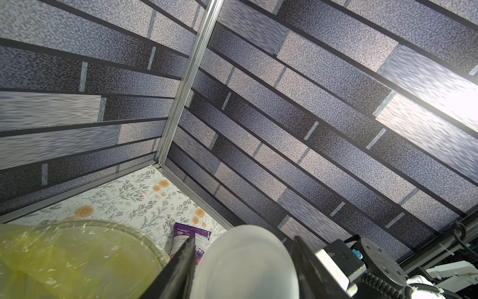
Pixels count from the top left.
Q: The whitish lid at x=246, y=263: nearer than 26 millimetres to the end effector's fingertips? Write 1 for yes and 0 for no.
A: 1
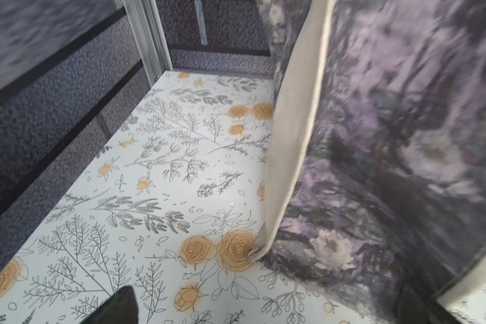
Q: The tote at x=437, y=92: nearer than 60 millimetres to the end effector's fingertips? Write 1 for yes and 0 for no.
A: 0
